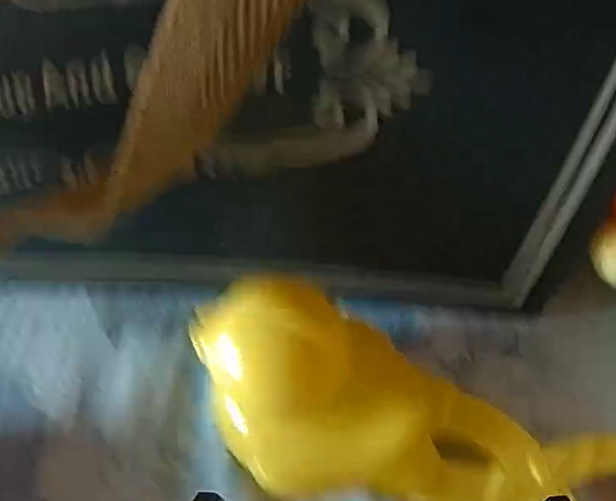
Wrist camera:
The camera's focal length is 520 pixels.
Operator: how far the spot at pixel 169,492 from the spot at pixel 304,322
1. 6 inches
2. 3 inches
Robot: 2
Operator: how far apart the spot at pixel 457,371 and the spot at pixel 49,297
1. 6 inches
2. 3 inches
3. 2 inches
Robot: 1
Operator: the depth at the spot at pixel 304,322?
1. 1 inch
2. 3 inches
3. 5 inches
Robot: 3
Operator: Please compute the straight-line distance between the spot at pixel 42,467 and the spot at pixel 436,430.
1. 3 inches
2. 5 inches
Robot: 2
